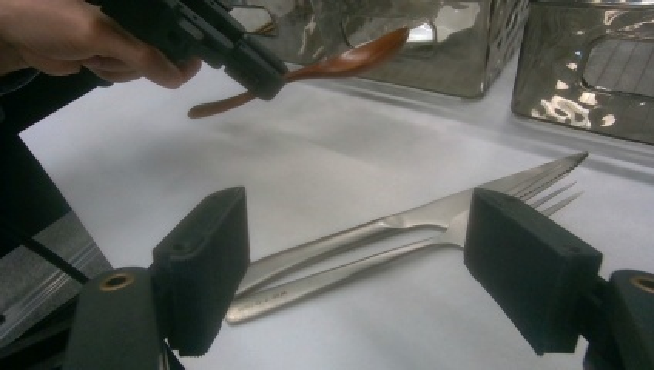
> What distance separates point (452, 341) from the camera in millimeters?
152
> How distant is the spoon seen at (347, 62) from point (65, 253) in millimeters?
1451
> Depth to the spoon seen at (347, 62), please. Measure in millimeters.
216
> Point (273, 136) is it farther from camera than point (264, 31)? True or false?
false
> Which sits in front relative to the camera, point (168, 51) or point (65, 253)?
point (168, 51)
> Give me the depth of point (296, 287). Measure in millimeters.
188
